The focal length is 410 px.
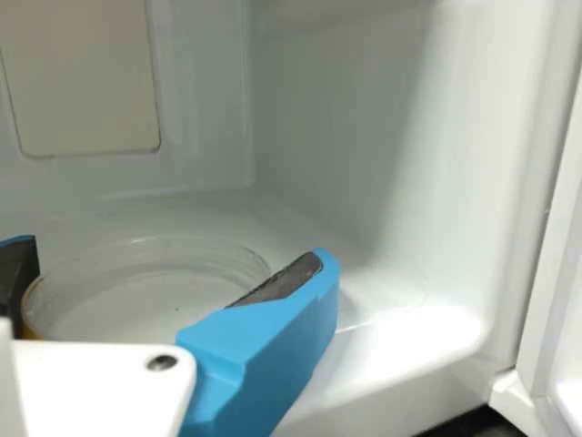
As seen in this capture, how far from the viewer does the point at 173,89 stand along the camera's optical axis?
32.2 centimetres

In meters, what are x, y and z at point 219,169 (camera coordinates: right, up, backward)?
(-0.060, 0.041, -0.348)

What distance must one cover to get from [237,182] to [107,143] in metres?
0.105

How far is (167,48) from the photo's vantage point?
31.0cm

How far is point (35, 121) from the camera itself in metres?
0.300

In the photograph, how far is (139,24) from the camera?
0.298m

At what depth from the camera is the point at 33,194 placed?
312 mm

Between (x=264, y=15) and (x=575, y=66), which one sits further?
(x=264, y=15)

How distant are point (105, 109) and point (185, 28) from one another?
8.5 cm

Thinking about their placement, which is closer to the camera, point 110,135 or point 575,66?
point 575,66

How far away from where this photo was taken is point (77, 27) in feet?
0.944

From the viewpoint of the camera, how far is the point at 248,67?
329mm

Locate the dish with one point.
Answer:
(164, 291)

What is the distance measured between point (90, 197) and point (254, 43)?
0.174 m

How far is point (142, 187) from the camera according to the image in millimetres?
334

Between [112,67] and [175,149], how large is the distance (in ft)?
0.240

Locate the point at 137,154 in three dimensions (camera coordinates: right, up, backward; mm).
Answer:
(-122, 50, -327)
